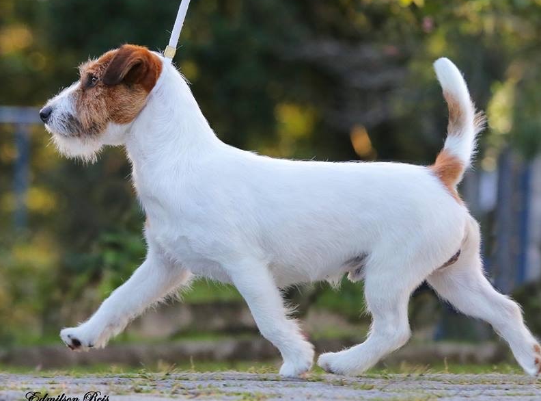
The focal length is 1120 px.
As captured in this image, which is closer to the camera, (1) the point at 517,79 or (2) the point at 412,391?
(2) the point at 412,391

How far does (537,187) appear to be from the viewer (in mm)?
12336

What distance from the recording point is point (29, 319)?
10219 mm

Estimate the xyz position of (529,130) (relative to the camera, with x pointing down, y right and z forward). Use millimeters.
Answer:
(-728, 2696, 11628)

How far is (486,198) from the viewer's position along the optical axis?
44.4ft

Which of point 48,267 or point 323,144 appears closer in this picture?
point 48,267

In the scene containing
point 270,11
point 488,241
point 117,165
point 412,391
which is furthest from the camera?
point 270,11

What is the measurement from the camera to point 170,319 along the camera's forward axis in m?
10.2

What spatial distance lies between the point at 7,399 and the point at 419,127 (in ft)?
38.3

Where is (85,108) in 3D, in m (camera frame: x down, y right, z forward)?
(-0.49, -0.99, 5.99)

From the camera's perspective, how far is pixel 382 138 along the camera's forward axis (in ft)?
61.3

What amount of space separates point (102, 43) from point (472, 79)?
7458mm

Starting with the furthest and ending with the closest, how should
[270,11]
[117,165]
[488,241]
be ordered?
[270,11] → [117,165] → [488,241]

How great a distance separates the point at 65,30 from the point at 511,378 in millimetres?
13513

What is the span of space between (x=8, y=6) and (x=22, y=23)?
47cm

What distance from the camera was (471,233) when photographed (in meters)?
5.95

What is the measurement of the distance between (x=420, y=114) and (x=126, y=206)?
515cm

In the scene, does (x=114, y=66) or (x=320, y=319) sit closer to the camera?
(x=114, y=66)

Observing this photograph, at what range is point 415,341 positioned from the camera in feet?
32.3

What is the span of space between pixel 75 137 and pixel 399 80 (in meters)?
11.1

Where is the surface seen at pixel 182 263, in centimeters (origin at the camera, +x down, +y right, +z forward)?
(33, -46, 581)

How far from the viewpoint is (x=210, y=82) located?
727 inches

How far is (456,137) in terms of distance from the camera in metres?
6.18
